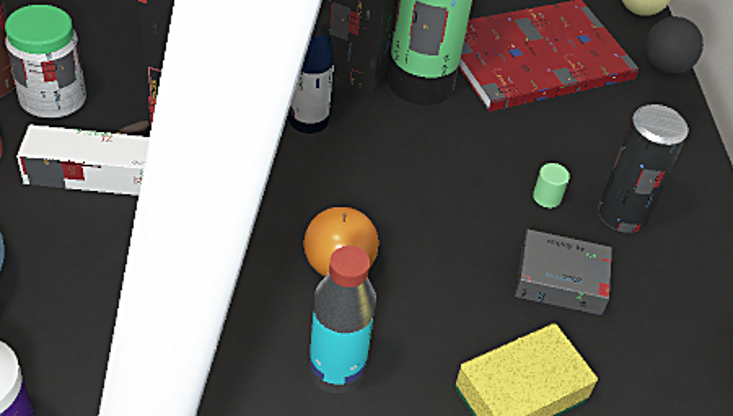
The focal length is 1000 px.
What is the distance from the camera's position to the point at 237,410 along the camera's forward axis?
0.833 m

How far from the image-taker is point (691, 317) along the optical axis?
0.939 m

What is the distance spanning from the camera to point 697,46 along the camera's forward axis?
1.141 m

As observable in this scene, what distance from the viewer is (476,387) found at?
824 mm

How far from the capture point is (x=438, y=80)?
1082 mm

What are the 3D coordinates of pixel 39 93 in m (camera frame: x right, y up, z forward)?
(-0.316, 0.110, 1.007)

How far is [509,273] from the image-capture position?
37.63 inches

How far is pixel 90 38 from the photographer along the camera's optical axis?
112.6 cm

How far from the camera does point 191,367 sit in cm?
42.7

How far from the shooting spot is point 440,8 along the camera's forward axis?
3.310 ft
